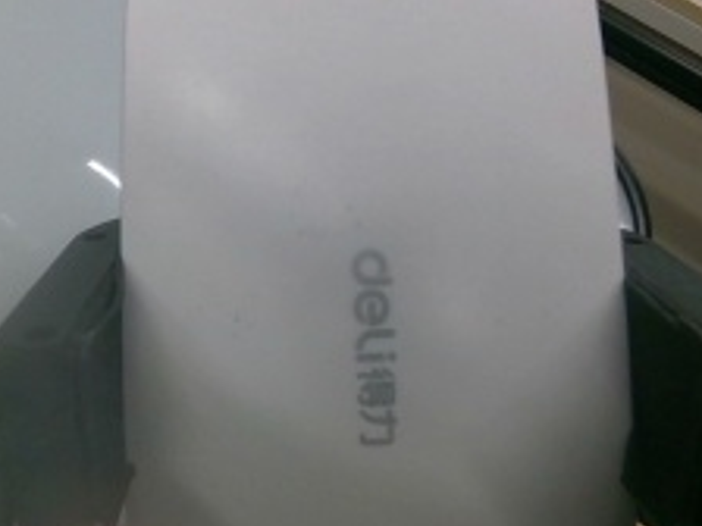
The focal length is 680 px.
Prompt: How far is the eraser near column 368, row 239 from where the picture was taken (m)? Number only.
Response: 0.083

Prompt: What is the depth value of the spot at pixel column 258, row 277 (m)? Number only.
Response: 0.082

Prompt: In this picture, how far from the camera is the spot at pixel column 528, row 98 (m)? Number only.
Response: 0.084

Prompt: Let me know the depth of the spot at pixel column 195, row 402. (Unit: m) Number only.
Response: 0.083

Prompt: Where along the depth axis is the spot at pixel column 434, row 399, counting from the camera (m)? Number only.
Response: 0.084

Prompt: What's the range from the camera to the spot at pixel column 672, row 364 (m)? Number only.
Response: 0.078

